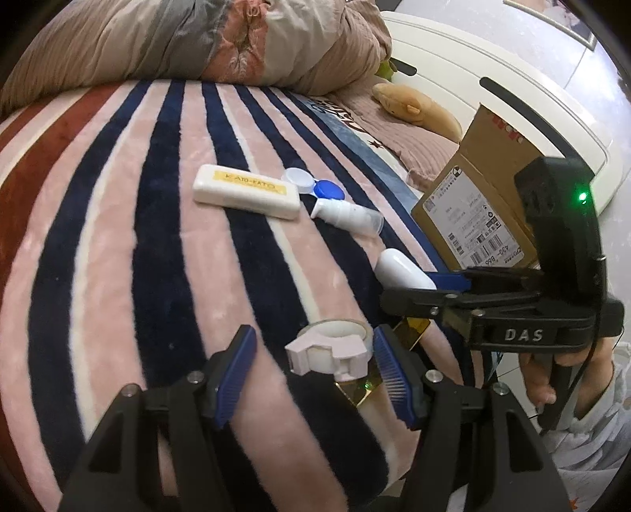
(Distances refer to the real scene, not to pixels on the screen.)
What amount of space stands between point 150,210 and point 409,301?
0.179 m

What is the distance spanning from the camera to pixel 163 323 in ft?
0.320

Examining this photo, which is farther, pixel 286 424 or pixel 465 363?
pixel 465 363

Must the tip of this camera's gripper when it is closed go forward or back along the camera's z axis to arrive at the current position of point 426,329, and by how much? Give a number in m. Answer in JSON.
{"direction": "forward", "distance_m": 0.022}

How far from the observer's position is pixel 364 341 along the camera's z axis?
115 millimetres

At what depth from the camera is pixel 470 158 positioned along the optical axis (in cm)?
20.3

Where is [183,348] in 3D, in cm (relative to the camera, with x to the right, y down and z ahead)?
(-6.1, 3.8, 9.6)

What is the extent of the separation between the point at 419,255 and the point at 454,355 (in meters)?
0.113

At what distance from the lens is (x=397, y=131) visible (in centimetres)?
43.9

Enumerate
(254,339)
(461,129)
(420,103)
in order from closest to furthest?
1. (254,339)
2. (420,103)
3. (461,129)

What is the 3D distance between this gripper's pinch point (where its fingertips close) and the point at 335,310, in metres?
0.025

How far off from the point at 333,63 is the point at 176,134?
0.465 m

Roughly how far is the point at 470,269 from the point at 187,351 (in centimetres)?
21.2

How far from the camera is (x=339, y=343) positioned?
110 mm

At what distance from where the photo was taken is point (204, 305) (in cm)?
11.4

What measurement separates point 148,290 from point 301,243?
0.356ft

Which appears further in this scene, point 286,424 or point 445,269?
point 445,269

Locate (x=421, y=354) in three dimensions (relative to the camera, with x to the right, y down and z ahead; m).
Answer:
(0.077, 0.064, 0.154)

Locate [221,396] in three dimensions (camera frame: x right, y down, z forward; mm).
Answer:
(-31, 43, 68)

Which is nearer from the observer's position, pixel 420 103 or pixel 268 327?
pixel 268 327

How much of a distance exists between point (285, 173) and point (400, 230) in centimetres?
13.8

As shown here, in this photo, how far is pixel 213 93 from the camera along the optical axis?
322mm

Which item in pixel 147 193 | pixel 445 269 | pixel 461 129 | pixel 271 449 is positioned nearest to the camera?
pixel 271 449

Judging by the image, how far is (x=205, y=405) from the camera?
0.063 metres

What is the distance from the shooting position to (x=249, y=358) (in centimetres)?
10.3

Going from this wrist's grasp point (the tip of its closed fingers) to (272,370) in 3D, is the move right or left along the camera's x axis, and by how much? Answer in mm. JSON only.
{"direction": "left", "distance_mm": 21}

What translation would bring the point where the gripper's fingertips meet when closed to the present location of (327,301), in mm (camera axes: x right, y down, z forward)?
(8, -12, 22)
